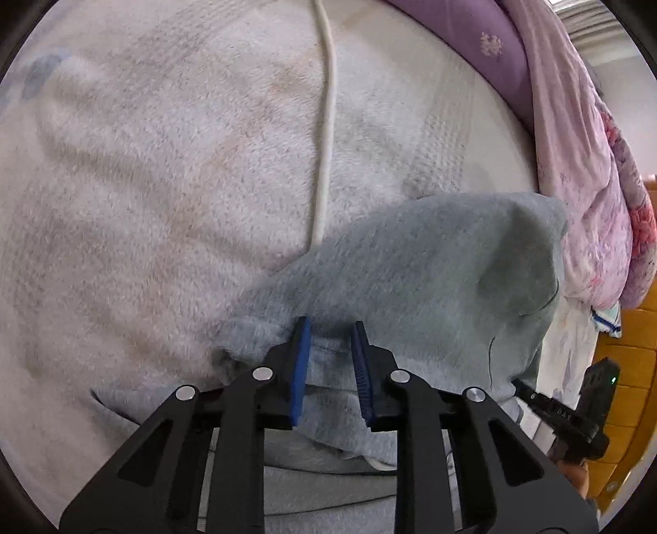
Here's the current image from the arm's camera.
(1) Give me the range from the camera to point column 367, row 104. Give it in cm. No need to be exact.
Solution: 14 cm.
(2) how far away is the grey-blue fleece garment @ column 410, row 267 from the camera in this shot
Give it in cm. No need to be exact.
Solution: 12 cm.
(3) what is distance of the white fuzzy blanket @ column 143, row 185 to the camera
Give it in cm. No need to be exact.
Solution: 10 cm.
